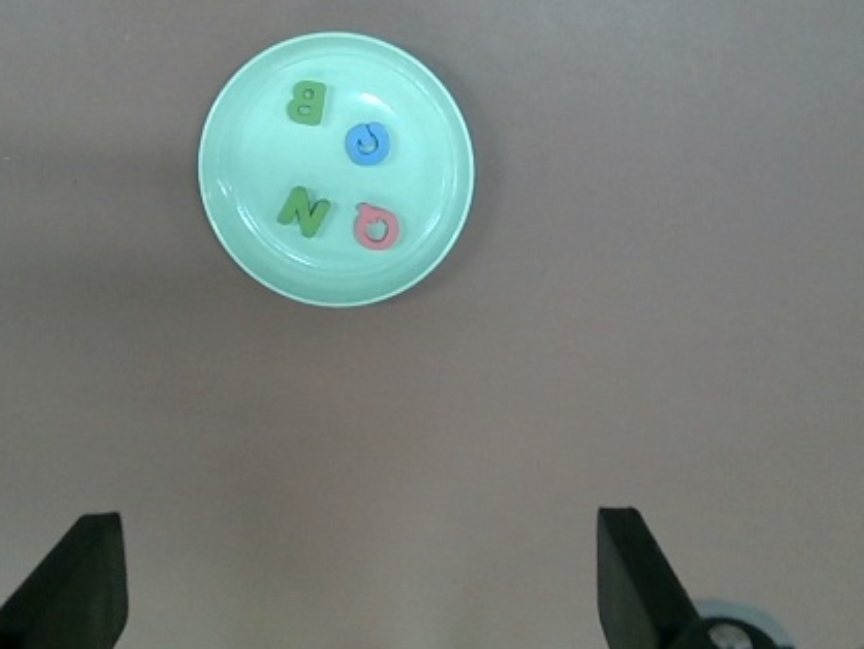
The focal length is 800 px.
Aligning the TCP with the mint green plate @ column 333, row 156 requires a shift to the left.
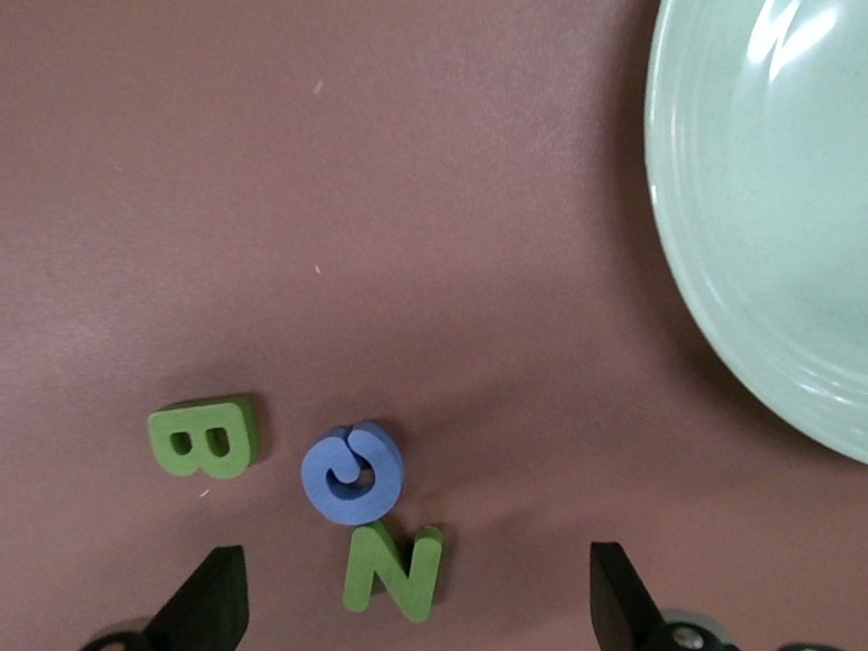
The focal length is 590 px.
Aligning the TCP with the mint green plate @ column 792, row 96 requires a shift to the right.
